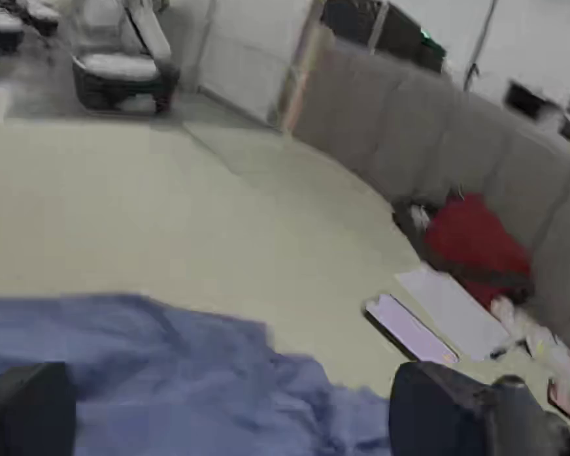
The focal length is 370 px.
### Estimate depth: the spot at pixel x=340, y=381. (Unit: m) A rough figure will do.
Roughly 0.42 m.

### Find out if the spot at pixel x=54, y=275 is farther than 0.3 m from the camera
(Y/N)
Y.

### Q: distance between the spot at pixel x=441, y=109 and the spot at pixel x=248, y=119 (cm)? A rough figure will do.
Roughly 226 cm.

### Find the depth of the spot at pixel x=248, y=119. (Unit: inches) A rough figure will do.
Roughly 114 in.

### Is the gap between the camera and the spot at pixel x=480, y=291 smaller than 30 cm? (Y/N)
N.

